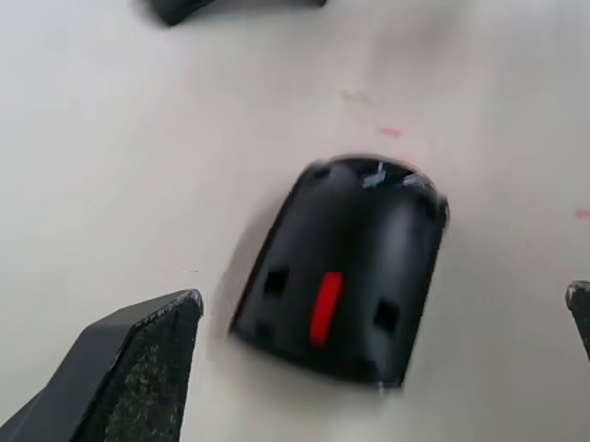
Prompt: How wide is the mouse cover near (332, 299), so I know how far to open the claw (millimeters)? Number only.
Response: 58

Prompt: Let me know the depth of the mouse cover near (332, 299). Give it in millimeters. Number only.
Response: 168

